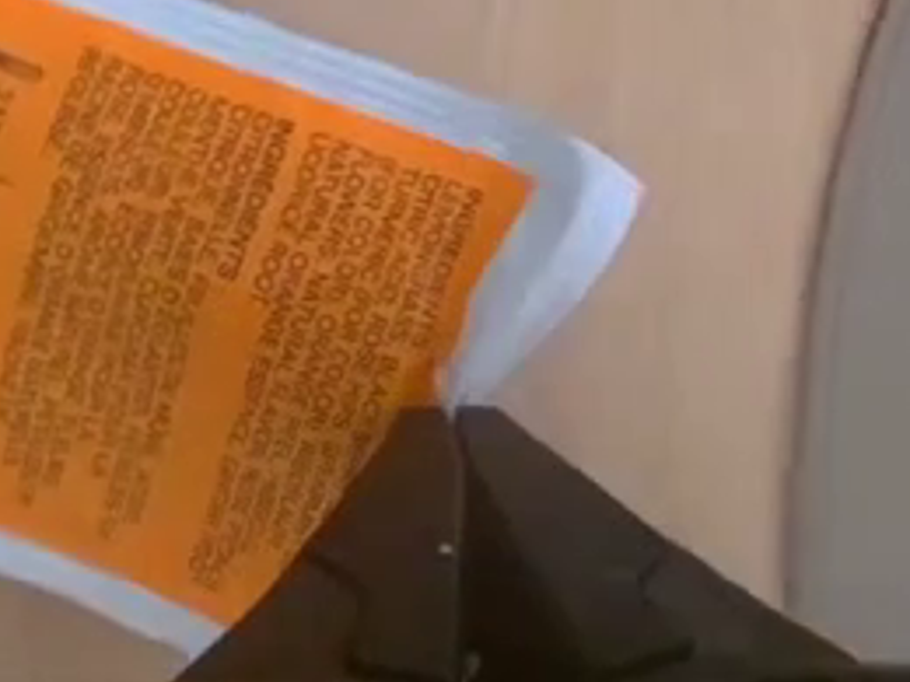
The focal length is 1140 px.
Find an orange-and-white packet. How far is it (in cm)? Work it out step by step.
Position in the image: (190, 243)
Edges: (71, 596), (272, 29)
Span in pixels = √((272 − 71)² + (596 − 29)²) = 602 px
Actual span ≈ 6.4 cm
Distance from the camera = focal length × actual span / span in pixels = 1140 × 6.4 / 602 = 12.1 cm
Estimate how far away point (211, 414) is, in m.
0.115
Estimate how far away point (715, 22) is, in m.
0.143
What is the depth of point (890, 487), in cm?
14.1
